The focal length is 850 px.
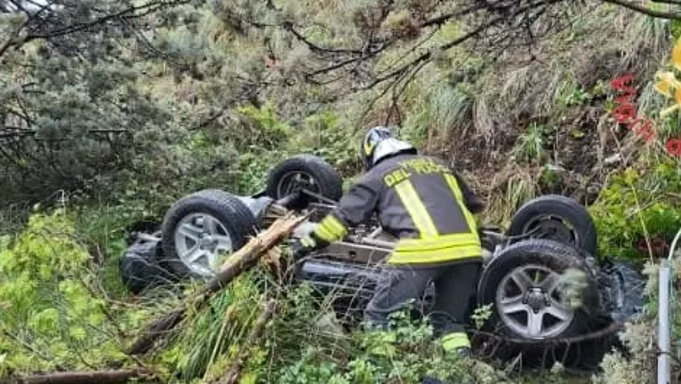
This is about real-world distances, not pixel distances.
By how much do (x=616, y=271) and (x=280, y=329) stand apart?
7.98ft

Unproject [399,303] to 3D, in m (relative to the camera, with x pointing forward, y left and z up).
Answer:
(4.87, -0.34, -0.64)

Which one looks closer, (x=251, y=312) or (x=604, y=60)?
(x=251, y=312)

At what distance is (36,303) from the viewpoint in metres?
4.75

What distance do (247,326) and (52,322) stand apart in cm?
92

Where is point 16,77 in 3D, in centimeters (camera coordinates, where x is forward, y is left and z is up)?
(812, 304, 107)

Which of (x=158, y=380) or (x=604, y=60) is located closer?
(x=158, y=380)

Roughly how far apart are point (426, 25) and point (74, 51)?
4.29m

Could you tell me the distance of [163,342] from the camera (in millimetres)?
4162

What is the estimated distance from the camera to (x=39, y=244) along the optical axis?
4038 mm

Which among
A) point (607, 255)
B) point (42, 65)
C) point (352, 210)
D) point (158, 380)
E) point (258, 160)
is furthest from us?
point (258, 160)

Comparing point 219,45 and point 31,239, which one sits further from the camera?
point 219,45

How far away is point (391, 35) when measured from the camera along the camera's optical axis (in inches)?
211

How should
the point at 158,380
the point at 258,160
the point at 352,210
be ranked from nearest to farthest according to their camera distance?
the point at 158,380 < the point at 352,210 < the point at 258,160

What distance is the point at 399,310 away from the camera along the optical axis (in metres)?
4.72

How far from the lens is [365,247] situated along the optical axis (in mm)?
5648

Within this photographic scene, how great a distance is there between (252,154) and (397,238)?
504 cm

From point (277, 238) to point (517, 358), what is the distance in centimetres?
151

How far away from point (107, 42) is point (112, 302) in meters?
4.66

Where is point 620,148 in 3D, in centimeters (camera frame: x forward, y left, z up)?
(771, -258, 40)

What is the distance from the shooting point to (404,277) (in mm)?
4952

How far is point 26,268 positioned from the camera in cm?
411

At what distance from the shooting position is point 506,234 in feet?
21.0
